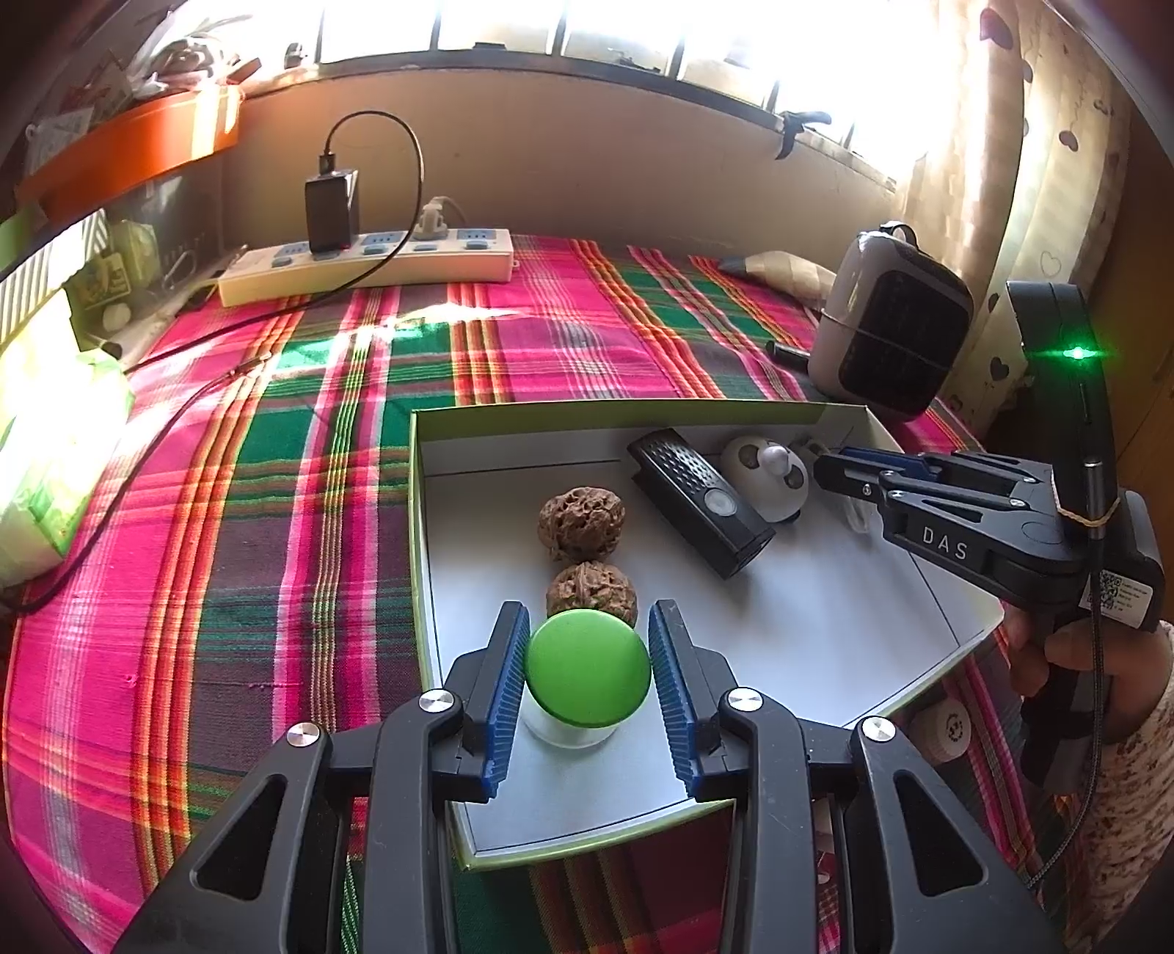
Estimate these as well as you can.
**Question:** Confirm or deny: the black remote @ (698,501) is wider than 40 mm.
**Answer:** No.

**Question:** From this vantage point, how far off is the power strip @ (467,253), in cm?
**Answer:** Roughly 30.0 cm.

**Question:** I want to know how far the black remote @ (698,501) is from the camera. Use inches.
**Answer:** I'd estimate 6.6 in.

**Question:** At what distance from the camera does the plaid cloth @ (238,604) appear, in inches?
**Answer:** It's 5.0 in away.

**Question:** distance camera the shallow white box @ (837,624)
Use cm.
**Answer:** 16.8 cm.

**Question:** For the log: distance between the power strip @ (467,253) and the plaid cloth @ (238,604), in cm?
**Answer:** roughly 28.8 cm

